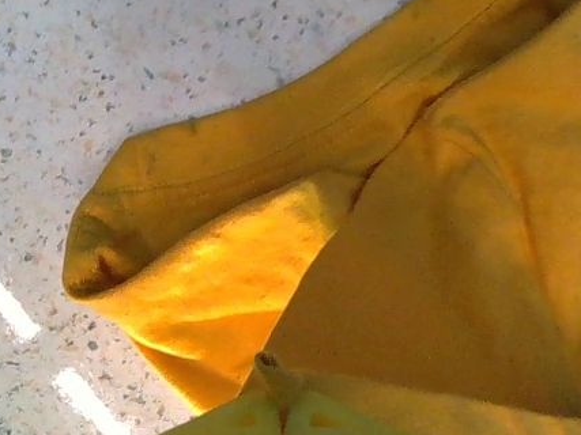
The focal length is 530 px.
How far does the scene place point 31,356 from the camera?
7.26 inches

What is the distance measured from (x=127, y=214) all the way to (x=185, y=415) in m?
0.079

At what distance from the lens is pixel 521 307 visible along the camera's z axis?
0.183m

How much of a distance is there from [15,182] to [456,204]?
155 millimetres

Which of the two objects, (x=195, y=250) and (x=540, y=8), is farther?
(x=540, y=8)

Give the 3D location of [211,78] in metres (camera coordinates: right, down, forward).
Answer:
(-0.028, -0.049, 0.186)

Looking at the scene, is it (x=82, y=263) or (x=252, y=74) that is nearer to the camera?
(x=82, y=263)

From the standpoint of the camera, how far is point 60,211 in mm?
181

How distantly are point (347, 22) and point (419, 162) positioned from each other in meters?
0.057

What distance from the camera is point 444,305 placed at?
0.177 metres

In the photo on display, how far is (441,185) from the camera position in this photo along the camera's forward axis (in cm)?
19.4

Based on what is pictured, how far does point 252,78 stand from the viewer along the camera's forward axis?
0.620 ft

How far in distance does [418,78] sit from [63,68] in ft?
0.407

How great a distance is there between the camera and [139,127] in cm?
18.4

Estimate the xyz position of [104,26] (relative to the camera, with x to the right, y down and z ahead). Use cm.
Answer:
(-6.3, -6.5, 17.9)

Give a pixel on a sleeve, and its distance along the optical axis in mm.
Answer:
(208,215), 184 mm

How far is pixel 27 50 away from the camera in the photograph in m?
0.176
